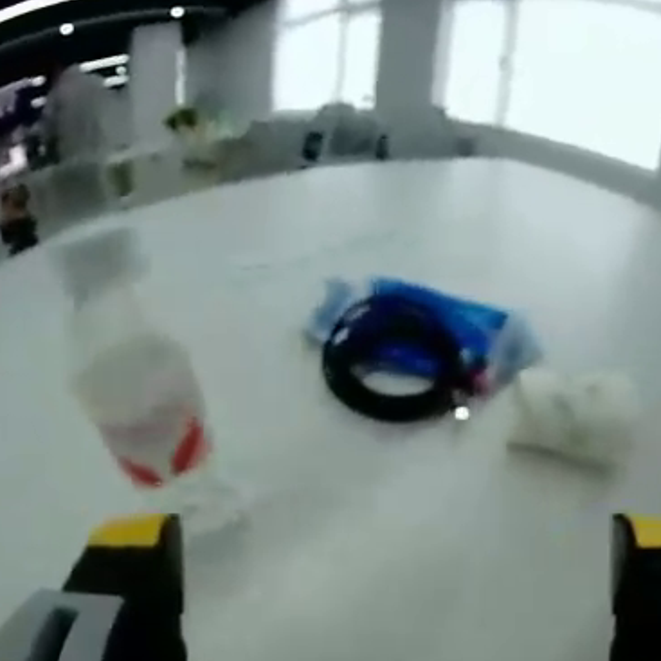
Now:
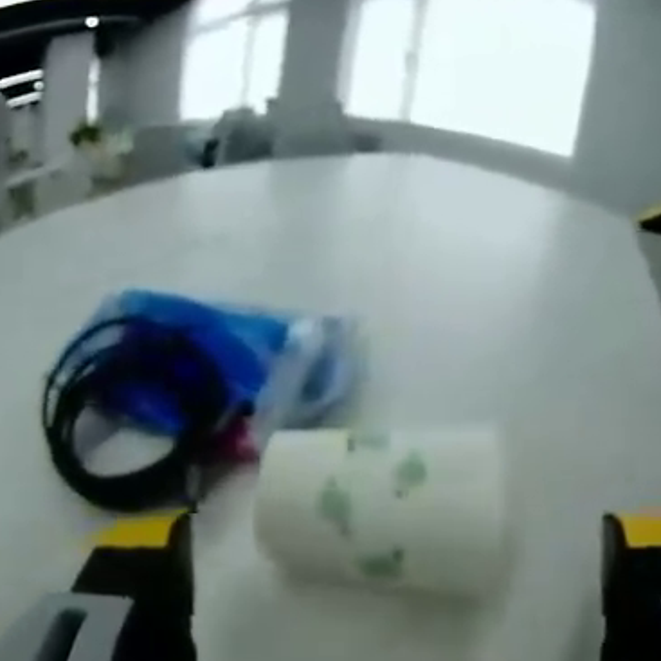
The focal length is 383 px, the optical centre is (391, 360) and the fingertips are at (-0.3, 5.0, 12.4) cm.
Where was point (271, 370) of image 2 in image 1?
[492, 339]
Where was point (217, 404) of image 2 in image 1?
[457, 357]
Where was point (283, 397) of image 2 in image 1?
[498, 356]
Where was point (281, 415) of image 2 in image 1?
[498, 367]
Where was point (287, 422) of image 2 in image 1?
[501, 371]
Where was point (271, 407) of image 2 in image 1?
[493, 362]
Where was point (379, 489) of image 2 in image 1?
[583, 399]
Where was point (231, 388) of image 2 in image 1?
[466, 348]
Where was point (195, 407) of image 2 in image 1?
[444, 358]
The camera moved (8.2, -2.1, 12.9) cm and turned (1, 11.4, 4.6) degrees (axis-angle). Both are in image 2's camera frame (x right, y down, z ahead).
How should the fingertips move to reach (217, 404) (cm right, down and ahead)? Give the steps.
Same point in image 1: (457, 357)
Lens distortion: too large to triangulate
Depth ≈ 17.6 cm
Right of the camera ≈ -8.7 cm
Down from the camera ≈ 2.2 cm
Offset = (right, down, depth) - fingertips = (-8.7, 2.2, 17.6) - (-0.3, 5.0, 12.4) = (-8.4, -2.8, 5.2) cm
If I closed now, would that point be between the fingertips? no
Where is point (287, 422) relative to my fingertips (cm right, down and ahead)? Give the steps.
Same point in image 1: (501, 371)
Lens distortion: small
Corrected for the turn = (501, 371) rotated by (-1, -11.4, -4.6) degrees = (423, 372)
Shift in x = 423 - 287 = 136 px
Pixels from centre = 423 - 391 = 32 px
Depth = (focal length × move right - pixels from centre × move ahead) / shift = (383 × 8.2 - 32 × 12.9) / 136 = (3140.6 - 412.8) / 136 = 2727.8 / 136 = 20.1 cm
Right of the camera ≈ -5.7 cm
Down from the camera ≈ 3.4 cm
Offset = (right, down, depth) - fingertips = (-5.7, 3.4, 20.1) - (-0.3, 5.0, 12.4) = (-5.4, -1.6, 7.7) cm
If I closed now, would that point be between the fingertips? no
